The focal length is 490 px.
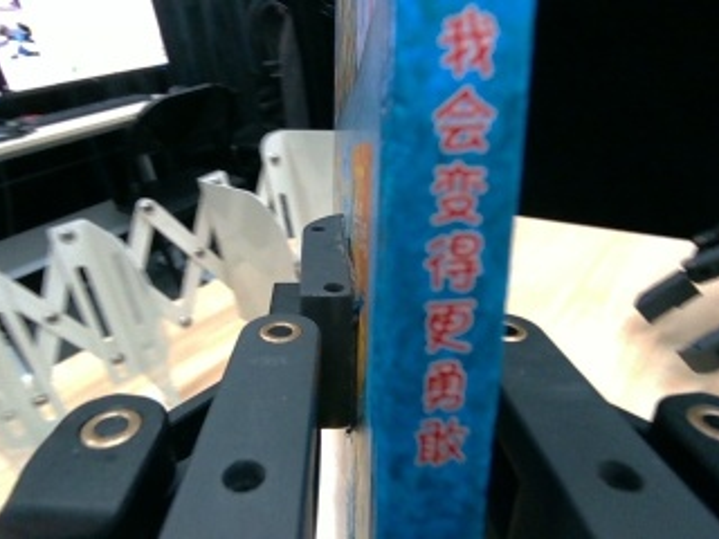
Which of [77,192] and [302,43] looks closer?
[302,43]

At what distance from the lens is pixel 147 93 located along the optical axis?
2.073 meters

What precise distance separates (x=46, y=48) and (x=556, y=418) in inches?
91.82

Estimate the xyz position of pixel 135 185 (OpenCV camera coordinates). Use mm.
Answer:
(-949, -358, 2015)

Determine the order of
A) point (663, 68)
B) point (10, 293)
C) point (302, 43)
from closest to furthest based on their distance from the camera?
point (10, 293)
point (663, 68)
point (302, 43)

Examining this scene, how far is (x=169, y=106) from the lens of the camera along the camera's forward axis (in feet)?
5.322

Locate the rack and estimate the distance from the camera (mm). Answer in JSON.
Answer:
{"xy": [82, 304], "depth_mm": 344}

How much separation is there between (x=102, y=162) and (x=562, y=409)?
2464 millimetres

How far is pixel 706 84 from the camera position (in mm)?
587

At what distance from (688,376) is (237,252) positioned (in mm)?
346

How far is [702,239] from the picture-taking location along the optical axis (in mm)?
368

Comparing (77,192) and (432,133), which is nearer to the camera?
(432,133)

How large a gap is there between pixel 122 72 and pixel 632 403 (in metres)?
2.249

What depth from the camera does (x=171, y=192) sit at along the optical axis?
6.226 ft

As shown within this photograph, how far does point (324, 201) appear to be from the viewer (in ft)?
1.418

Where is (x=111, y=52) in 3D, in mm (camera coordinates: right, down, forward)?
(-1031, -901, 1959)

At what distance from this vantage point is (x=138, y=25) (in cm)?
199.7

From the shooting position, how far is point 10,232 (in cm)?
198.8
